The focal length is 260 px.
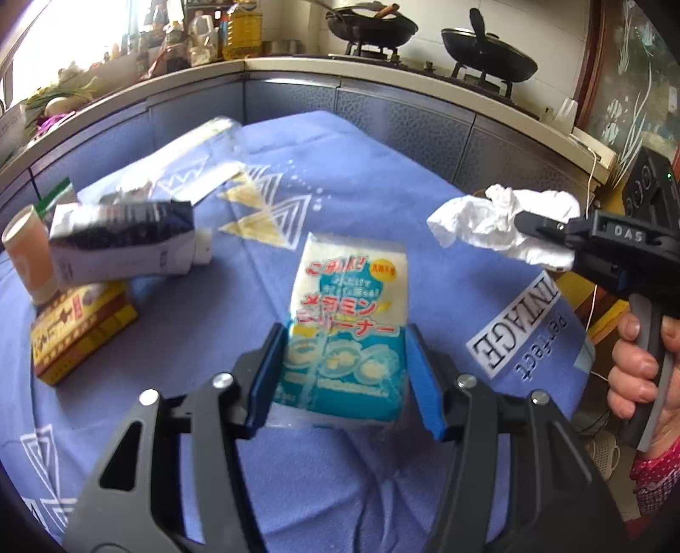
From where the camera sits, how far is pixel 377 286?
0.414 feet

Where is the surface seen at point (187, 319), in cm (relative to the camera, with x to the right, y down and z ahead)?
(-11.3, 3.7, 16.3)

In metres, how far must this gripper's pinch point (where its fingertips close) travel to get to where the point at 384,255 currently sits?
0.05

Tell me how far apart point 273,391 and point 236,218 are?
18.5 cm

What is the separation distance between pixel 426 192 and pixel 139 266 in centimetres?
28.8

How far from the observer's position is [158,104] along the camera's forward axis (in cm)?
48.8

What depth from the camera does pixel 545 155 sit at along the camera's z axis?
43.7 centimetres

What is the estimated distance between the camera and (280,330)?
0.353ft

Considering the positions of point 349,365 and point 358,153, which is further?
point 358,153

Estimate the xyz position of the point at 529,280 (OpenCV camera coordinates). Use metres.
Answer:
(0.195, 0.013, 0.225)

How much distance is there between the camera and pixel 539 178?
0.48 metres

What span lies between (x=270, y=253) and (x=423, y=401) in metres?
0.17

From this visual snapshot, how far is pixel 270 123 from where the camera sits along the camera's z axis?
393 millimetres

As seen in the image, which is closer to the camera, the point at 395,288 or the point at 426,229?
the point at 395,288

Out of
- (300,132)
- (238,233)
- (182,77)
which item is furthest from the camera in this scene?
(182,77)

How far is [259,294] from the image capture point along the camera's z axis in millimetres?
185

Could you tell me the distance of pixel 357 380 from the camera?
101mm

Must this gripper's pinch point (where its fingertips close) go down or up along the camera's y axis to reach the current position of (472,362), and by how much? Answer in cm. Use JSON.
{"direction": "down", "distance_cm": 3.5}

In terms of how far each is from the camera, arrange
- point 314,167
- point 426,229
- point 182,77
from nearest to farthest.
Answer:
1. point 426,229
2. point 314,167
3. point 182,77

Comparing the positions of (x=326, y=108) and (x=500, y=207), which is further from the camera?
(x=326, y=108)

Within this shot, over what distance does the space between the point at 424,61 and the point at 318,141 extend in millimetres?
925

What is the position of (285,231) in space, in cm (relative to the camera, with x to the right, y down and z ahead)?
(-5.1, -3.3, 22.8)

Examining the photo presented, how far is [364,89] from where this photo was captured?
57.5 centimetres

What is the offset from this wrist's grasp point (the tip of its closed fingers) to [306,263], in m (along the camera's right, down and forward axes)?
(-0.019, -0.038, 0.004)

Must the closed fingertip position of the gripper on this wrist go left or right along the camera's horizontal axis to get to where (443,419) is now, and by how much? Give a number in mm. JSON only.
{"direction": "right", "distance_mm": 29}

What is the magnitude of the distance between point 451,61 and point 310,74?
0.63m

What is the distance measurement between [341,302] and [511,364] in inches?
6.23
